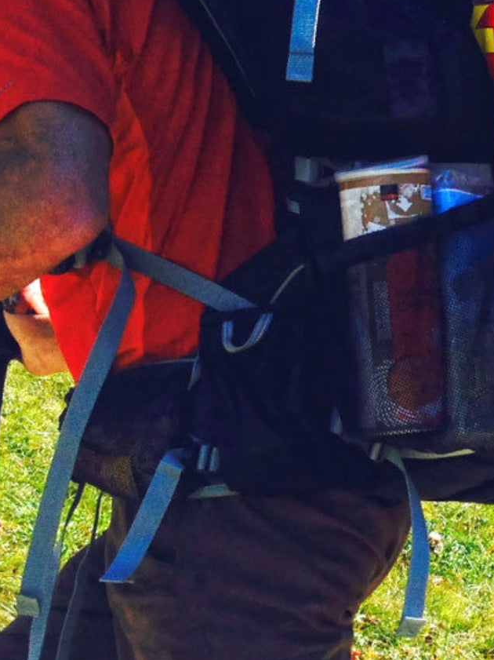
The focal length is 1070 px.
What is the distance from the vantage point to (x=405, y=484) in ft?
7.73

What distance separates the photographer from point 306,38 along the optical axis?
6.58ft

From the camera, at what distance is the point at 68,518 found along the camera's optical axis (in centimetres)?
289

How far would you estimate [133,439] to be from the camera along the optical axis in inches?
90.1

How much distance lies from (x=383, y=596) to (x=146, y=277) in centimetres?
359

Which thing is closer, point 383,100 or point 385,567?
point 383,100

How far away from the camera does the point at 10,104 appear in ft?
6.39

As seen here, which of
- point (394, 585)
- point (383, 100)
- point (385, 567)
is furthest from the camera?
point (394, 585)

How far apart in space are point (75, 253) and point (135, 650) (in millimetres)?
892

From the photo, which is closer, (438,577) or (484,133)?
(484,133)

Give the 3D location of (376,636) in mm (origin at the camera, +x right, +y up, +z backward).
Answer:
(617, -1456, -5163)

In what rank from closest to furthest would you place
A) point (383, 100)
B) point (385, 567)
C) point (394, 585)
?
point (383, 100) < point (385, 567) < point (394, 585)

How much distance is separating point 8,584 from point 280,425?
9.38ft

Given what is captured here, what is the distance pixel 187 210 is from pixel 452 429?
28.2 inches

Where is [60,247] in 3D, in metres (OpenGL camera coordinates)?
(-0.35, 0.15, -1.98)

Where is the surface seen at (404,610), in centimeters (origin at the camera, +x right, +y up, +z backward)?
(33, -59, -227)

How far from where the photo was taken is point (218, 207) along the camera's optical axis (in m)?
2.30

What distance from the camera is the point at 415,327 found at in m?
2.10

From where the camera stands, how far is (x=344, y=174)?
6.87 feet

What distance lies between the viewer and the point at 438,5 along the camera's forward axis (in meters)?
2.18

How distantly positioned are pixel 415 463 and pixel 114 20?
113cm

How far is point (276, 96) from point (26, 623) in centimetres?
162

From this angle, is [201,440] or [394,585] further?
[394,585]
